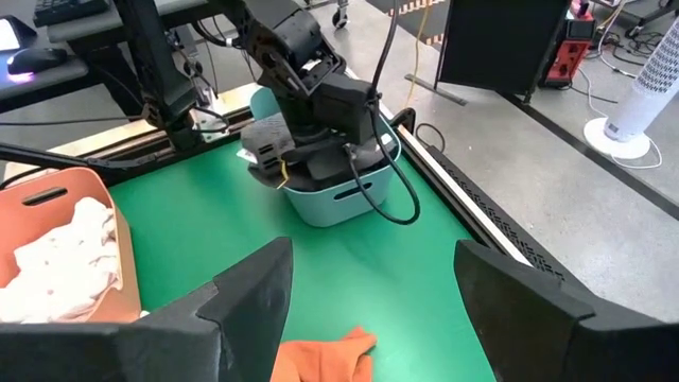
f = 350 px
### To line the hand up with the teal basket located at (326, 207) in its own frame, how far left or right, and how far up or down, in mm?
left by 38 millimetres, then down by 149 millimetres

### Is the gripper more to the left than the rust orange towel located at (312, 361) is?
no

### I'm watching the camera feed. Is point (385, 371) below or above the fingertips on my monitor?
below

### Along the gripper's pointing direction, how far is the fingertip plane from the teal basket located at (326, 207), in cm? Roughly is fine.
39 centimetres

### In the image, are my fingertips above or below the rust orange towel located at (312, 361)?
above

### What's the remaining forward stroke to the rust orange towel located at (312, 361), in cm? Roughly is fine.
21 centimetres

